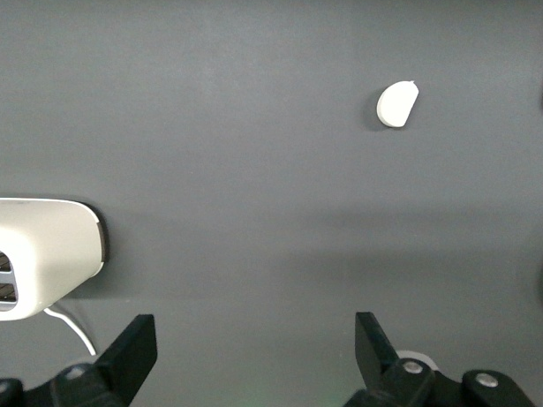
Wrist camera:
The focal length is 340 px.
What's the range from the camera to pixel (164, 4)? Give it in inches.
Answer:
19.4in.
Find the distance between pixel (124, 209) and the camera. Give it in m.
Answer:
0.567m.
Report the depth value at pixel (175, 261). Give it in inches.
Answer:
22.9in.
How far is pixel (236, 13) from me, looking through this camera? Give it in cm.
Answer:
48.7cm.
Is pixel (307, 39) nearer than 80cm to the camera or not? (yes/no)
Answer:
Yes.
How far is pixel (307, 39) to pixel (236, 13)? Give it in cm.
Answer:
10.8cm.
